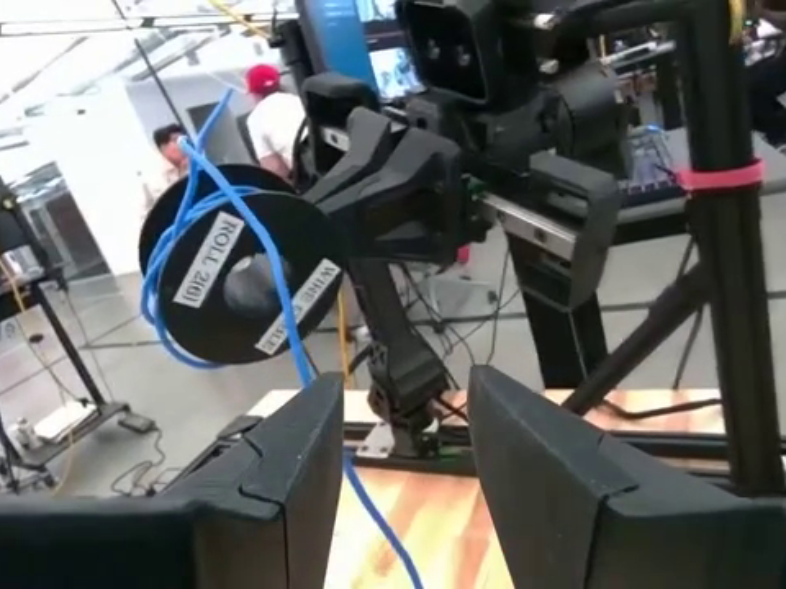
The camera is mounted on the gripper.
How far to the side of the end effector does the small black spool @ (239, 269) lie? Probably 5.3 centimetres left.
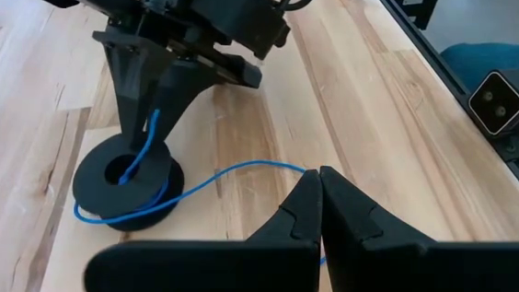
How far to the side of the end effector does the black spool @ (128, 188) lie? Probably 12.6 centimetres left.
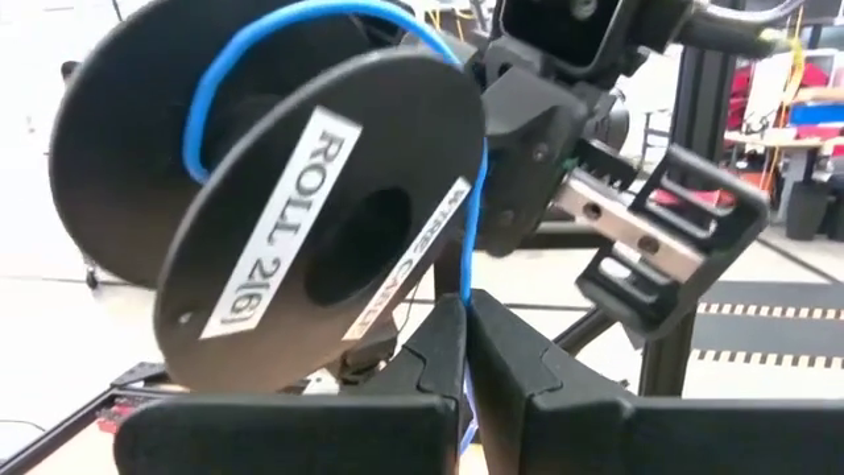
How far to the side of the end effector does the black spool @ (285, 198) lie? Probably 2.9 centimetres left.
